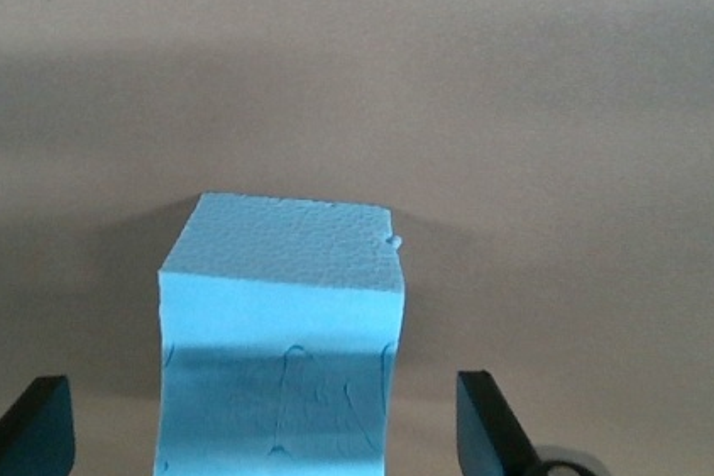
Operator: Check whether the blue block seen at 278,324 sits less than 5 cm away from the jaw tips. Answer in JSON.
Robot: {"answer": true}
